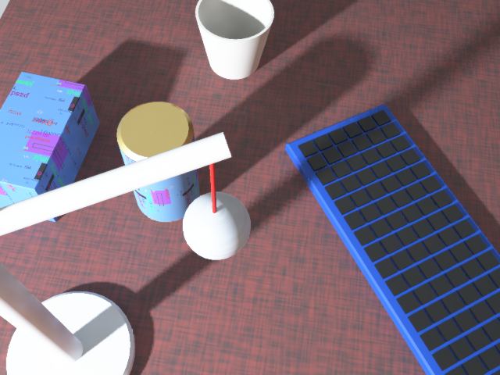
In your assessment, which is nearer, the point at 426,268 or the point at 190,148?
the point at 190,148

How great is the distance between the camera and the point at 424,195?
570mm

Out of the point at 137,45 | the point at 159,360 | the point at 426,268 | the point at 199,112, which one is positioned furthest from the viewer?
the point at 137,45

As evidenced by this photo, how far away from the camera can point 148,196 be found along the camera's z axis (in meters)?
0.513

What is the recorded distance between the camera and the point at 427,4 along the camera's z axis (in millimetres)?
729

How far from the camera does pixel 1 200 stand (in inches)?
21.25

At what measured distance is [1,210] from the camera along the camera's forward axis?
0.264 m

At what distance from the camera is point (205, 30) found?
23.14 inches

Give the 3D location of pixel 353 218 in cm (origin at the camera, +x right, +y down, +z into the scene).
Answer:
(10.5, 3.1, 55.3)

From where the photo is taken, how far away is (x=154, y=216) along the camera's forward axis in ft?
1.800

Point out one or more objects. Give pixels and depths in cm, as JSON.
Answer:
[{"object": "can", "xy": [153, 138], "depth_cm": 46.6}, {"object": "box", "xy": [43, 136], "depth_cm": 52.6}]

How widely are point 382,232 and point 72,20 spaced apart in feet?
1.519

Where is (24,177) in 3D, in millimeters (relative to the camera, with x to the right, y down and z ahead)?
(-207, -9, 503)

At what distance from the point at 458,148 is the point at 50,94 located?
1.457 feet

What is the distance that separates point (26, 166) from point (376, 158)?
1.159 feet

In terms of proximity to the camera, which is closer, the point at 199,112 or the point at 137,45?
the point at 199,112

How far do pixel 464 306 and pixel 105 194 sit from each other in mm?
383

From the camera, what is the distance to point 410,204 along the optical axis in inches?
22.29
